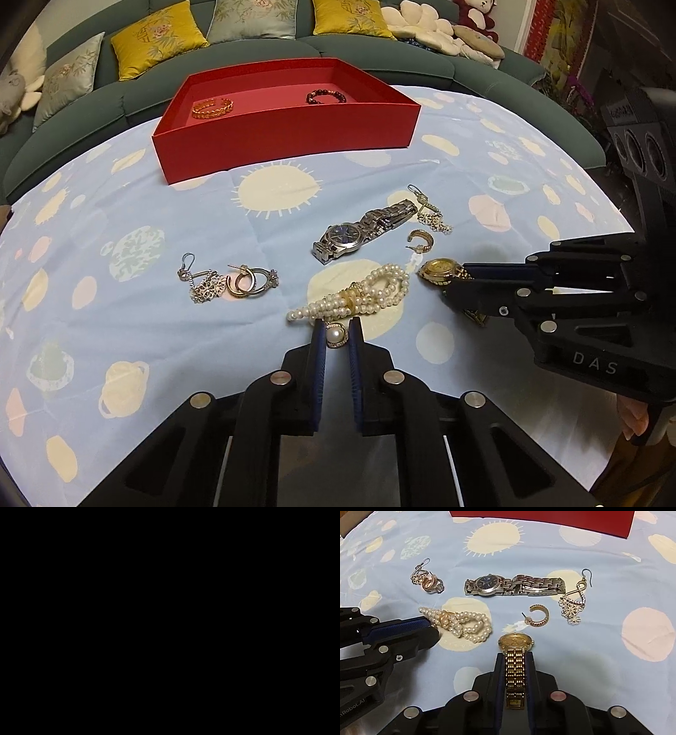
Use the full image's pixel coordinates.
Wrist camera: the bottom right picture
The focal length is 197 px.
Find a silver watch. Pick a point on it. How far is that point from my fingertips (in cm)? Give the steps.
Where the fingertips would meet: pixel (516, 661), depth ≈ 12.9 cm
Silver watch: pixel (514, 585), depth ≈ 16.4 cm
Forward = object depth - fingertip depth = 16.4 - 12.9 = 3.5 cm
Right of the fingertips ≈ -0.1 cm
Down from the fingertips ≈ -5.4 cm
Total distance = √(forward² + right² + down²) = √(3.5² + (-0.1)² + (-5.4)²) = 6.4 cm
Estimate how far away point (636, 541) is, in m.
0.172
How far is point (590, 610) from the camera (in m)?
0.142
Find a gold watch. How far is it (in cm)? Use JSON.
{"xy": [514, 655], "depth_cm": 12.0}
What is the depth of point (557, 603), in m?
0.151
